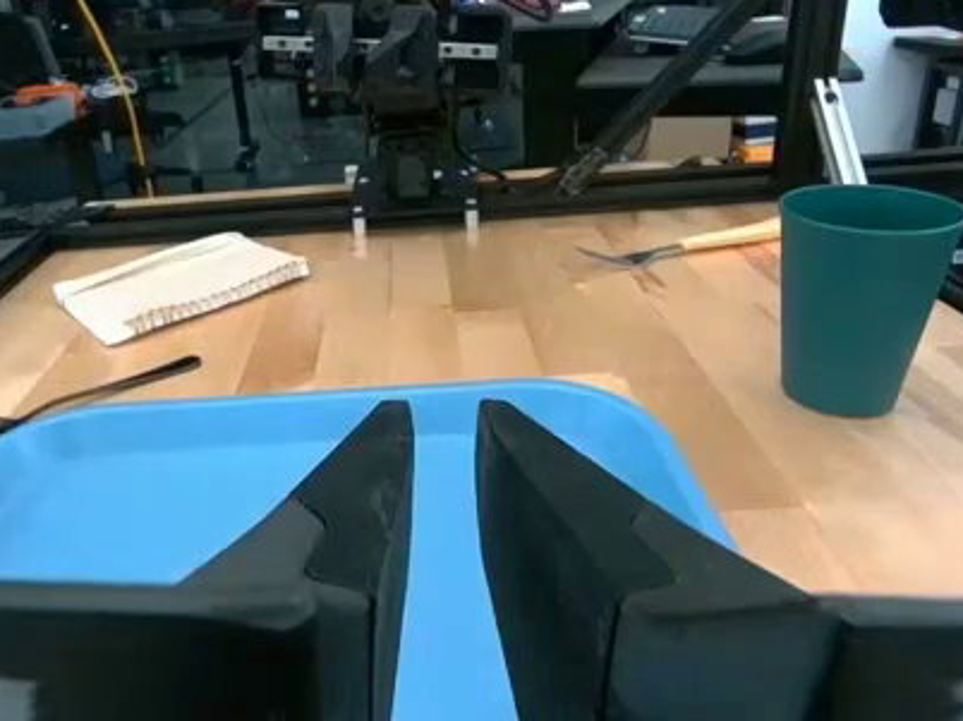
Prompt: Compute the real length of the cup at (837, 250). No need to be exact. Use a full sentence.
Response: In real life, the cup at (837, 250) is about 126 millimeters long.

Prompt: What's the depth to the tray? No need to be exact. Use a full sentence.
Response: The distance from the camera to the tray is 400 millimeters.

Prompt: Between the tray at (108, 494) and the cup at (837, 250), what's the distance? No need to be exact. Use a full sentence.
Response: The straight-line distance between the tray at (108, 494) and the cup at (837, 250) is 389 millimeters.

